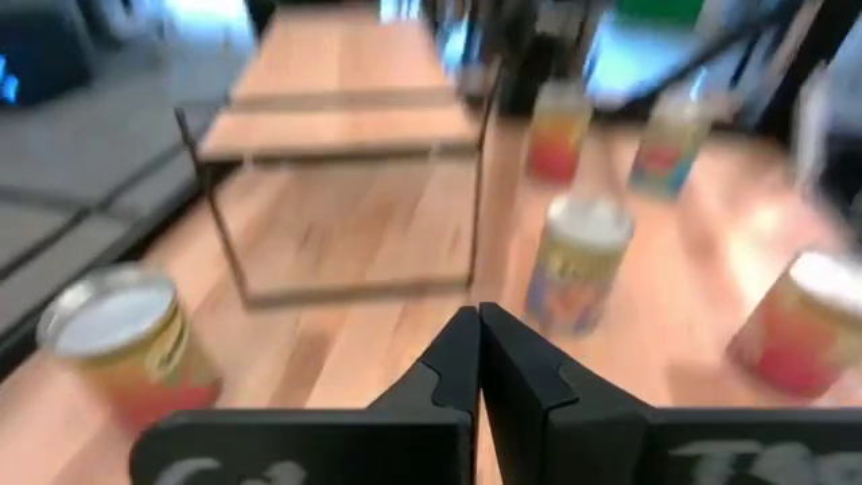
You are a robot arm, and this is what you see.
**Would a 31 centimetres advance of the TCP along its approach vector fall short of the peach can at pixel (795, 345)?**
no

**The peach can at pixel (795, 345), left or right of the fingertips, and how much?**
The left-right offset of the peach can at pixel (795, 345) with respect to the end effector is 24.5 centimetres right.

**How much should the hand move up or down, in its own frame, to line up with the peach can at pixel (795, 345)?**
Measured in the wrist cam image, the peach can at pixel (795, 345)'s vertical distance from the end effector's aim line is 11.5 centimetres down.

